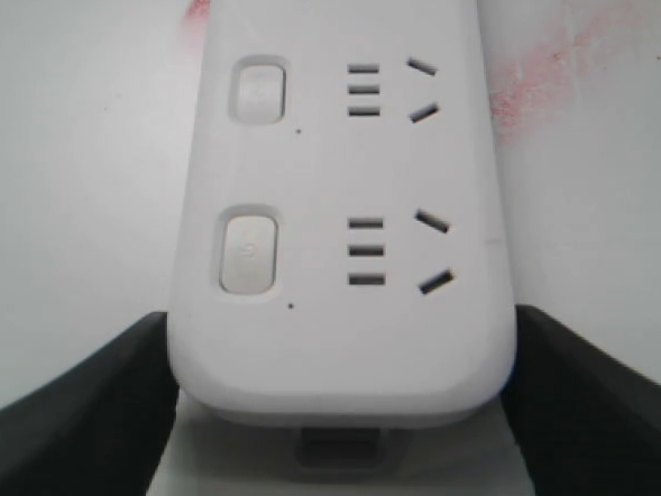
The power strip @ (x=338, y=205) and pixel (x=557, y=246): distance?
[1] 297 millimetres
[2] 67 millimetres
[3] 141 millimetres
[2]
The switches @ (x=249, y=250) and pixel (x=514, y=95): distance?
[1] 142 millimetres
[2] 99 millimetres
[2]
Pixel (x=483, y=320) and pixel (x=291, y=349): distance?
[1] 22 millimetres
[2] 36 millimetres
[2]
Pixel (x=200, y=61) and pixel (x=180, y=354): distance?
[1] 63 millimetres
[2] 38 millimetres
[3] 103 millimetres
[3]
